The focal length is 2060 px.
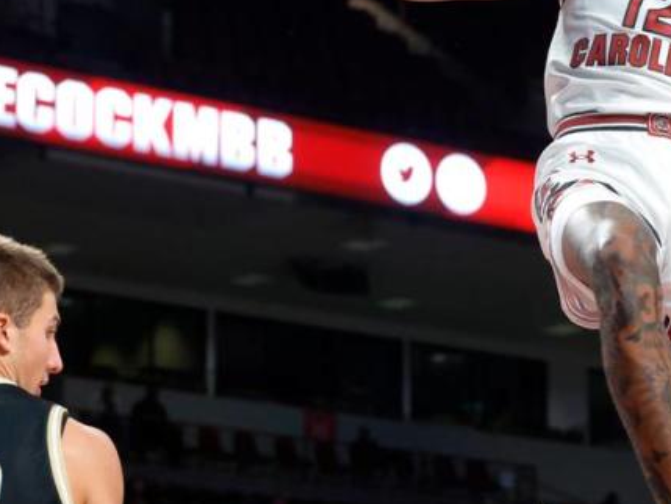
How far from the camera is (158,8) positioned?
964 inches

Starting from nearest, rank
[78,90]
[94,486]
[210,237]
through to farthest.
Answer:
[94,486], [78,90], [210,237]

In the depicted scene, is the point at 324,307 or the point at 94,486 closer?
the point at 94,486

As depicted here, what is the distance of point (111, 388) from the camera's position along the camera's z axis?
76.0 feet

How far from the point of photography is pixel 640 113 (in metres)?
4.63

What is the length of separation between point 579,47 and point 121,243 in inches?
735

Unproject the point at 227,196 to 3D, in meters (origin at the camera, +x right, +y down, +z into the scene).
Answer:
(-1.07, -0.55, 20.57)

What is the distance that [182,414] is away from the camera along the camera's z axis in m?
24.8

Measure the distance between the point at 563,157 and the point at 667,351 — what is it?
0.64m

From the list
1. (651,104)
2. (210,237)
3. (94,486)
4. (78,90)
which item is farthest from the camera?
(210,237)

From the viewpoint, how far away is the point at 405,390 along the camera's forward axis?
27.1m

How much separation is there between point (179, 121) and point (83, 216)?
314 cm

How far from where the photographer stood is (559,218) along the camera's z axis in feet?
14.9

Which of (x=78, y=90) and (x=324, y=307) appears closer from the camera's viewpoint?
(x=78, y=90)

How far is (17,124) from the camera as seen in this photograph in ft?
59.3

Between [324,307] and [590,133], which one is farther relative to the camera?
[324,307]

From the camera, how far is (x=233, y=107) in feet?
63.5

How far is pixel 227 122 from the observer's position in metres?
19.3

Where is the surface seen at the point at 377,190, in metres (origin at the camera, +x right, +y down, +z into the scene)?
(0.41, -0.60, 20.18)

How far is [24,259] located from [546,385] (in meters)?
25.4

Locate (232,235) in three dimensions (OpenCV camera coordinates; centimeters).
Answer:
(-112, -18, 2265)

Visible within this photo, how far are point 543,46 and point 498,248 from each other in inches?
187

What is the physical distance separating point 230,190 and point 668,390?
15.8m
